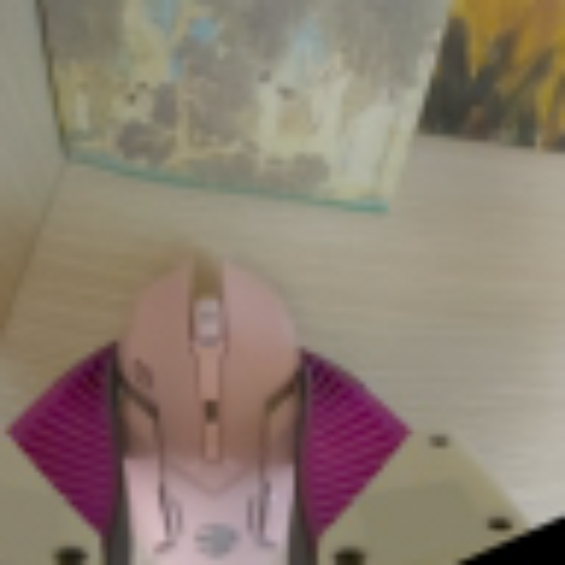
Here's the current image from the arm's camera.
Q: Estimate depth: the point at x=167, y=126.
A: 21.9 cm
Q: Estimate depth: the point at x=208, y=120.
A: 21.5 cm
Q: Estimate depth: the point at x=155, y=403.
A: 12.6 cm
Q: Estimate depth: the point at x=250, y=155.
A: 22.8 cm
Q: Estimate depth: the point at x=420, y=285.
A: 23.6 cm
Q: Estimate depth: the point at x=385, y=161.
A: 22.6 cm
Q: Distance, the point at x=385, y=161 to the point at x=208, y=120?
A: 8.2 cm
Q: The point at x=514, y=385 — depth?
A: 21.8 cm
